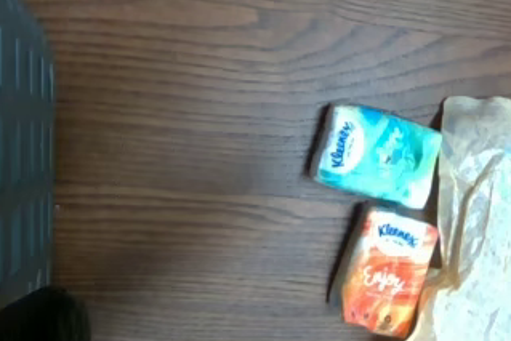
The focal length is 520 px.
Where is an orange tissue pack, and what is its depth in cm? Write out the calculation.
Location: (383, 268)
Endpoints: (365, 325), (405, 217)
Span in pixels = √((405 - 365)² + (325 - 217)²) = 115 px
Real span ≈ 7.3 cm
Depth = focal length · real span / span in pixels = 520 · 7.3 / 115 = 33.0 cm
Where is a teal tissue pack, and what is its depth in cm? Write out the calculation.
Location: (377, 152)
Endpoints: (320, 139), (433, 169)
Span in pixels = √((433 - 320)² + (169 - 139)²) = 117 px
Real span ≈ 7.6 cm
Depth = focal length · real span / span in pixels = 520 · 7.6 / 117 = 33.8 cm
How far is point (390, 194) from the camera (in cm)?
33.0
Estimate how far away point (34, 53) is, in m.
0.25
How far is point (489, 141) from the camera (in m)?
0.34
